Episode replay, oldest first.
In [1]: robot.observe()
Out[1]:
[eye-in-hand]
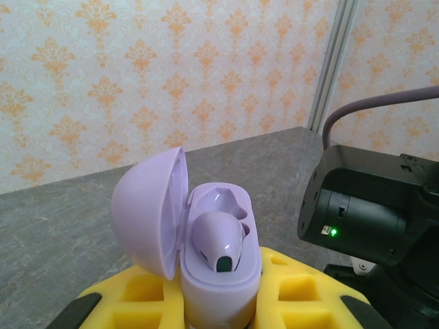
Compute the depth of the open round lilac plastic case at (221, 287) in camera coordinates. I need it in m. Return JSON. {"answer_m": 0.058}
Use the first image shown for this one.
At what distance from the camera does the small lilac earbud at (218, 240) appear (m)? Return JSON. {"answer_m": 0.061}
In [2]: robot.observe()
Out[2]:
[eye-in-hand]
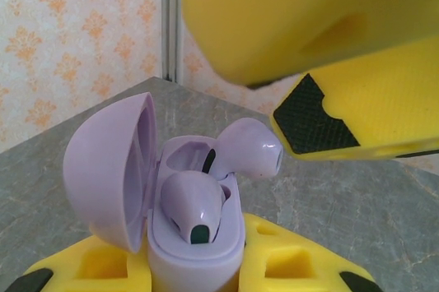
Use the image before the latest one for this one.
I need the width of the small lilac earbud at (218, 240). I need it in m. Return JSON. {"answer_m": 0.013}
